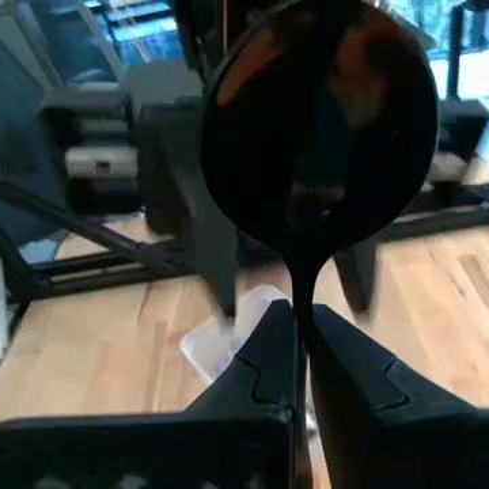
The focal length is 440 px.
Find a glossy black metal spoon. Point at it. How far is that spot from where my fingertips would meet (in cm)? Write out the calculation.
Where the fingertips would meet: at (312, 319), depth ≈ 10.9 cm
Glossy black metal spoon: at (322, 110), depth ≈ 9.2 cm
Ahead = object depth - fingertip depth = 9.2 - 10.9 = -1.7 cm
Right of the fingertips ≈ 0.1 cm
Down from the fingertips ≈ -4.6 cm
Total distance = √(ahead² + right² + down²) = √((-1.7)² + 0.1² + (-4.6)²) = 4.9 cm
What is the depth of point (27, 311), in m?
0.659
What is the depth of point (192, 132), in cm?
16.8
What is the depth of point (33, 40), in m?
1.743
